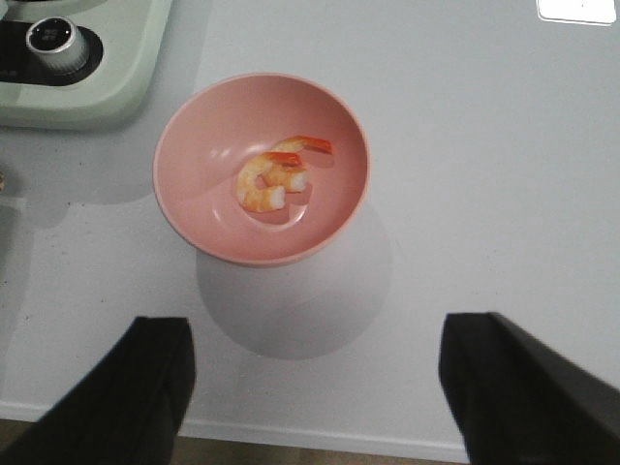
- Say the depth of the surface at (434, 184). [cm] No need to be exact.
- 35 cm
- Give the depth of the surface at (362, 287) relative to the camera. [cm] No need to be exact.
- 32 cm
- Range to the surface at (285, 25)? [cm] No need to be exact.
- 41 cm
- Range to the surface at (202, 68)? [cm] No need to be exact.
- 39 cm
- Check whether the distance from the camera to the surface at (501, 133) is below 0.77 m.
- yes
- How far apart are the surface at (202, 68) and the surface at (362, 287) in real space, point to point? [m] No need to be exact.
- 0.22 m
